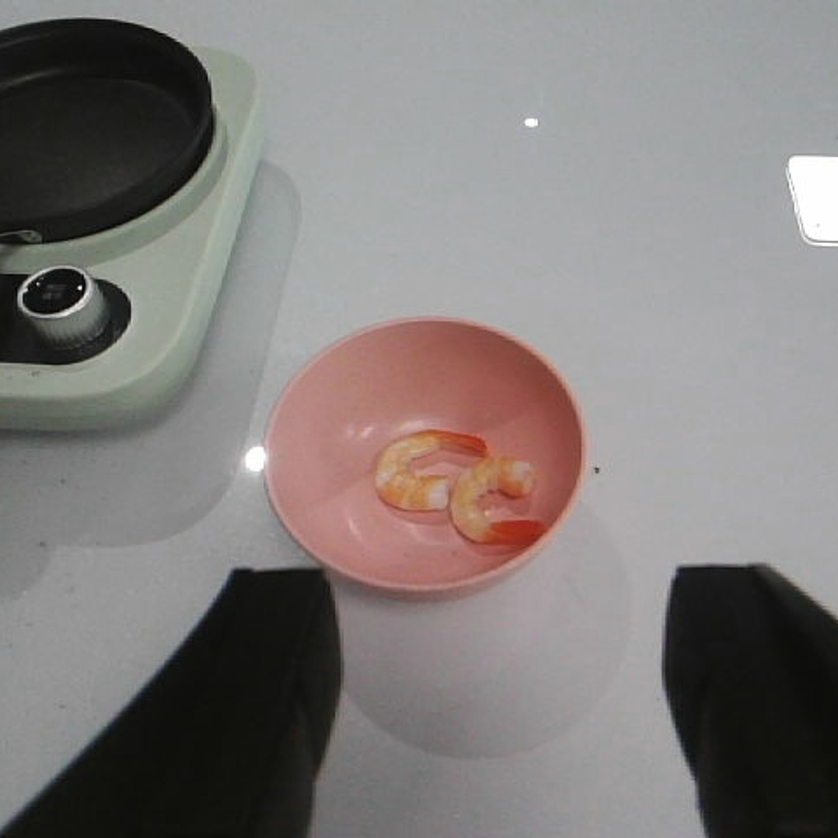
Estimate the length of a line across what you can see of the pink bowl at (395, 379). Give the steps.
Physical size ≈ 13.1 cm
Opposite edges: (267, 457), (583, 457)
Apparent size = 583 - 267 = 316 px
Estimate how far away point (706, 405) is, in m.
0.443
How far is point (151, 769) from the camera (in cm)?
7.8
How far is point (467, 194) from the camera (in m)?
0.533
